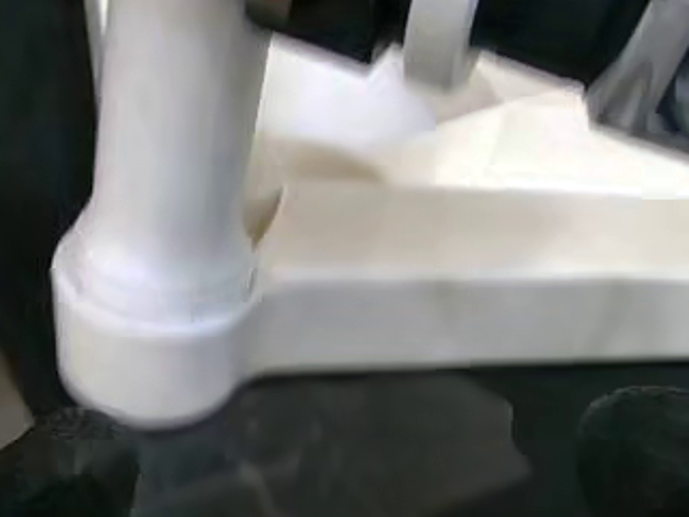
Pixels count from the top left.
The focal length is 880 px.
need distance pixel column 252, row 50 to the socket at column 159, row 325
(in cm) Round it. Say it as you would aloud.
Seven centimetres.
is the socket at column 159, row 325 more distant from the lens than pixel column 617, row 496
Yes.
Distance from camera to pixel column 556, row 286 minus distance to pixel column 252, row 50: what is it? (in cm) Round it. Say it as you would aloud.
Seven centimetres.
